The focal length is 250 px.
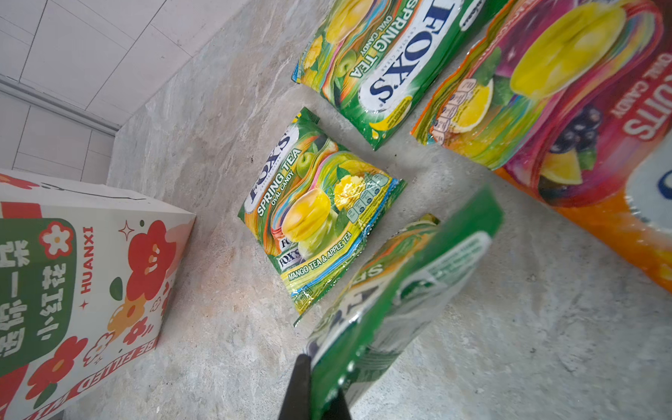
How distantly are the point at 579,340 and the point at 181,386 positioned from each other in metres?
0.400

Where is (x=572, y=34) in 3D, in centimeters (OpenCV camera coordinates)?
(12.2, -8.5, 15.0)

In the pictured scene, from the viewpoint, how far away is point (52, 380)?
20.2cm

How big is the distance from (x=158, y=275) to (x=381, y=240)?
0.933 feet

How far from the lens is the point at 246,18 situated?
41.0 cm

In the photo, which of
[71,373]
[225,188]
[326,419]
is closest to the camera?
[326,419]

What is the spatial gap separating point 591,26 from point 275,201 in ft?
0.743

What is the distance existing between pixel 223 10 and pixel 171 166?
0.274m

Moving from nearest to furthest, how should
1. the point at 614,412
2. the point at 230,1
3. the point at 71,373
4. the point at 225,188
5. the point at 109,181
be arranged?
the point at 614,412, the point at 71,373, the point at 225,188, the point at 230,1, the point at 109,181

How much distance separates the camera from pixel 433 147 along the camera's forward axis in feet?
0.692

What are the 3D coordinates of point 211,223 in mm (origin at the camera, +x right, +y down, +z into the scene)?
(-177, 19, 346)

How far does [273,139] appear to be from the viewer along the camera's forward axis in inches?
12.32

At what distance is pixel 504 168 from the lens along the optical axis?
0.162m

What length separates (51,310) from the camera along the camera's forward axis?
0.187m

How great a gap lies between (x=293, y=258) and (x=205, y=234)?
194mm

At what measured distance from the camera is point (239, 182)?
33.2cm

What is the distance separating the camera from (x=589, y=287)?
0.150 metres

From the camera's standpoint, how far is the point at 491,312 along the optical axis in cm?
16.7

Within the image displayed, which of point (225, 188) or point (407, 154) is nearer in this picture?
point (407, 154)

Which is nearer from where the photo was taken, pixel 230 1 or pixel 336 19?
pixel 336 19

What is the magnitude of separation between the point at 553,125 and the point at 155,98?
2.305 ft

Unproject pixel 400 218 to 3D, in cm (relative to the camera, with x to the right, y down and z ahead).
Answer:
(5.1, 0.7, 21.3)
